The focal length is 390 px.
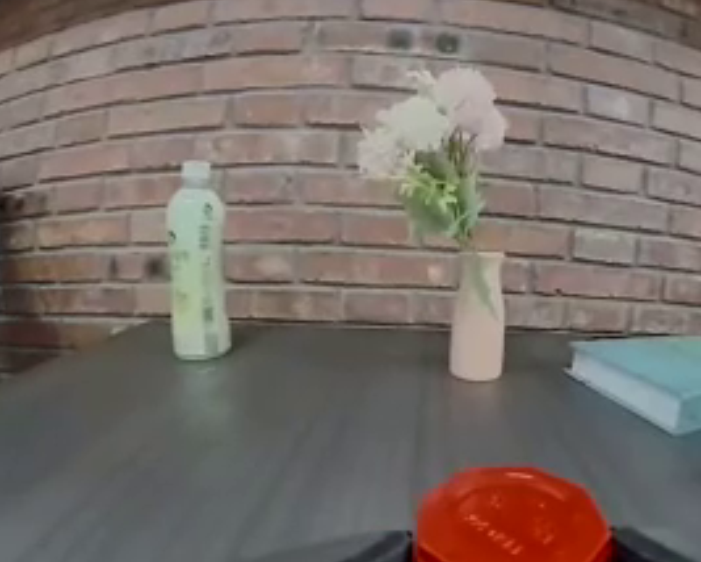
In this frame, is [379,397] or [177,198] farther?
[177,198]

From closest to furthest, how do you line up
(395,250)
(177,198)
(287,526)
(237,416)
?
1. (287,526)
2. (237,416)
3. (177,198)
4. (395,250)

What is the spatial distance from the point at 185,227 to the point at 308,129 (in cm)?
26.0

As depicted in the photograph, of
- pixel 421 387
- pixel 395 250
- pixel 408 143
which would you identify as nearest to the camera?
pixel 408 143

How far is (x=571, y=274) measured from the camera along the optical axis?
558 mm

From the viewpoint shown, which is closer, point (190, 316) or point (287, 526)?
point (287, 526)

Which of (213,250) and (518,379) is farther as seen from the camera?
(213,250)

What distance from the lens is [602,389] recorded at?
0.314 m

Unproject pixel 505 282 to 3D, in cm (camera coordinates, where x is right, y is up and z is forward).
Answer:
(23.5, 0.1, 58.2)

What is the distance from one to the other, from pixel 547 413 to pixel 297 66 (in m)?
0.606

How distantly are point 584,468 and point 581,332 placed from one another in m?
0.425

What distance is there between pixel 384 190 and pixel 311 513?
1.603 ft

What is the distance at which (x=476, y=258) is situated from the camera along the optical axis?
36.7cm

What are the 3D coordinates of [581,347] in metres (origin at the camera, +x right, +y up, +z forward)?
(0.239, -0.069, 0.362)

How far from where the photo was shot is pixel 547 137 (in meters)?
0.548

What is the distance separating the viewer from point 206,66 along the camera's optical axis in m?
0.648

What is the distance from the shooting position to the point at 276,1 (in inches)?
24.21

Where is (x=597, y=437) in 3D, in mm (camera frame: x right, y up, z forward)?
(179, -119, 241)

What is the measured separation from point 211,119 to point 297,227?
0.228m

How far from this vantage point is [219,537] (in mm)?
186

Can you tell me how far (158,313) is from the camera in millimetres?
704

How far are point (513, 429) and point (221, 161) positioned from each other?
1.927 feet

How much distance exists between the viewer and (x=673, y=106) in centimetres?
49.3
